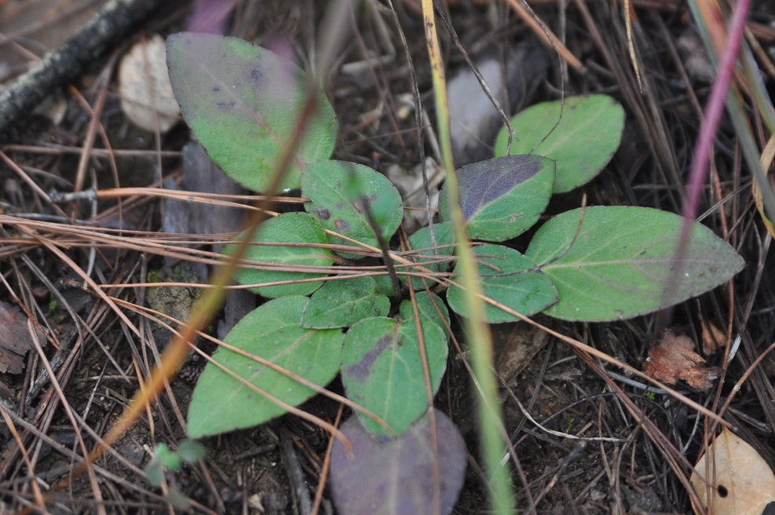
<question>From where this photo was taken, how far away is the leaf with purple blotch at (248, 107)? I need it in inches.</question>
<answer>6.4in</answer>
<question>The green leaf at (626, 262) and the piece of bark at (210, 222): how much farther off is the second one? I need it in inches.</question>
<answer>0.9in</answer>
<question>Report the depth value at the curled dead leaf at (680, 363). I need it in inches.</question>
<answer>6.0in</answer>
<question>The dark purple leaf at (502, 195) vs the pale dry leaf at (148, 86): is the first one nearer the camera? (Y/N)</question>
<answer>Y</answer>
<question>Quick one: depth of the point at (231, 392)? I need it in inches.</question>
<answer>5.4in</answer>
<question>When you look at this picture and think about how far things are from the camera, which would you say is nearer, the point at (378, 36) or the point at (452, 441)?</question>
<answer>the point at (452, 441)</answer>
